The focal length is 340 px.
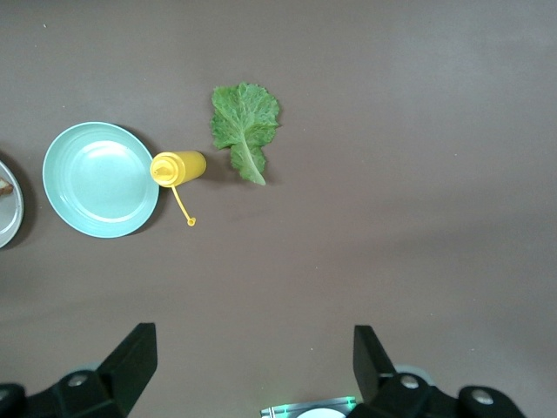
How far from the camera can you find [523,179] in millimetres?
590

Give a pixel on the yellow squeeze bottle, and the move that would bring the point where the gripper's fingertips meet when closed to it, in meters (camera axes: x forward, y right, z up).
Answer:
(178, 168), offset (0.281, -0.124, 0.115)

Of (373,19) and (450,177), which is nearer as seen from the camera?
(373,19)

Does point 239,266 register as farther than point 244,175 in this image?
Yes

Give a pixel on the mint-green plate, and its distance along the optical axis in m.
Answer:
(100, 178), 0.586 m

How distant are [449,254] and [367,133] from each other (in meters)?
0.272

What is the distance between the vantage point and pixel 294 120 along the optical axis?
0.572 meters

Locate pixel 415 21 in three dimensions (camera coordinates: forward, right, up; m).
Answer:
(0.538, 0.218, 0.305)

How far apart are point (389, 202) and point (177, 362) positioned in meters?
0.514

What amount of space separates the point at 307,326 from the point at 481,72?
0.541 metres

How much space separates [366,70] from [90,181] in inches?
20.09

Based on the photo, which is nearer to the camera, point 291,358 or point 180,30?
point 180,30

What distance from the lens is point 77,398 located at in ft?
0.318

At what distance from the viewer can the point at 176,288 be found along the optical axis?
0.635 m

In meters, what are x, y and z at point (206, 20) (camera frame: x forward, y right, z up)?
(0.539, -0.119, 0.307)

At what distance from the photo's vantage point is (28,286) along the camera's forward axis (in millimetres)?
634

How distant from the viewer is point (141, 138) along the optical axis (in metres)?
0.578

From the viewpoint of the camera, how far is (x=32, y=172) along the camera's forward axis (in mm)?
590

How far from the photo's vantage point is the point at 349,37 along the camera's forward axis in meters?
0.544
